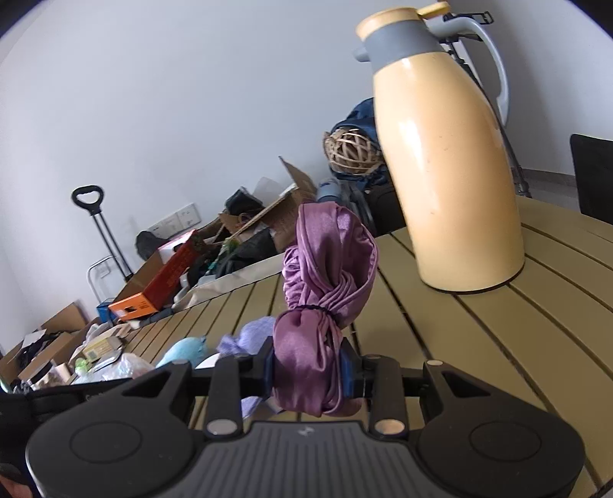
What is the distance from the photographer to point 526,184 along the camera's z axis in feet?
2.286

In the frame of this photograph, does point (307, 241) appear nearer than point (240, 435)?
No

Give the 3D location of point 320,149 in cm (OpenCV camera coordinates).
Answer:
(4.8, -48.4, 101.3)

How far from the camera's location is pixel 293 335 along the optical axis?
11.7cm

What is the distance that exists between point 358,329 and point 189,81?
46.65 inches

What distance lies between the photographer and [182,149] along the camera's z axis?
101.0 centimetres

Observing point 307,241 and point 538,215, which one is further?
point 538,215

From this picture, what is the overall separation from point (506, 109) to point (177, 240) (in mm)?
1016

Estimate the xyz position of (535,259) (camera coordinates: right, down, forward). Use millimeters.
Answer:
(269, -19, 259)

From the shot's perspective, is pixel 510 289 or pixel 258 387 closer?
pixel 258 387

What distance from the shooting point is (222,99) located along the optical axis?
0.938m

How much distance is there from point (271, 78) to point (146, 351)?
1027mm

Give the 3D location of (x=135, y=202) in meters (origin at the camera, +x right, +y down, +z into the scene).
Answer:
(-0.778, -0.332, 1.080)

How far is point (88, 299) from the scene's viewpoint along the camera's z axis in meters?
1.244

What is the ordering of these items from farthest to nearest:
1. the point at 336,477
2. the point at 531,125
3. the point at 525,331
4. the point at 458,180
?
the point at 531,125 > the point at 458,180 > the point at 525,331 > the point at 336,477

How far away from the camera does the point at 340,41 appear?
2.777 feet

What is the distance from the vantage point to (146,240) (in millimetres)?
1064

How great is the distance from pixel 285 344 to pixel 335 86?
111.3 cm

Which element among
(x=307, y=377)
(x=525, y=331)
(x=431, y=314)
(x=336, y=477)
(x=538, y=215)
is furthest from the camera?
(x=538, y=215)

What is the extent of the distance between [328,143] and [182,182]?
24.22 inches

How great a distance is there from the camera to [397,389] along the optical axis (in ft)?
0.242

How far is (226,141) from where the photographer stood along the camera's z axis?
100.5 cm

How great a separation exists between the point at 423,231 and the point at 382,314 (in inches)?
3.99
